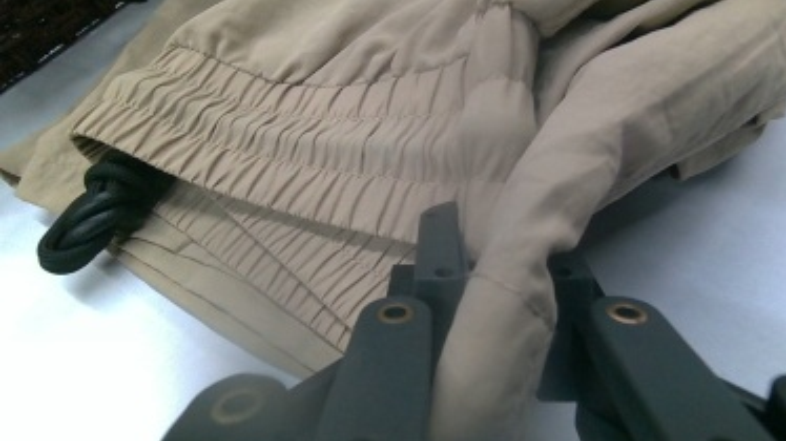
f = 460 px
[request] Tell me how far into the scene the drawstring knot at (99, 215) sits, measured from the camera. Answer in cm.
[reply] About 17.6 cm from the camera.
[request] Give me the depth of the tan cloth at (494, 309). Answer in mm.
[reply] Roughly 70 mm.
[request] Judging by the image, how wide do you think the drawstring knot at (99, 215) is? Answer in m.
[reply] I'd estimate 0.022 m.
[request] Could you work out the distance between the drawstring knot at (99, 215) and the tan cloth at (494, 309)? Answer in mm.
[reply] Straight line: 178 mm.
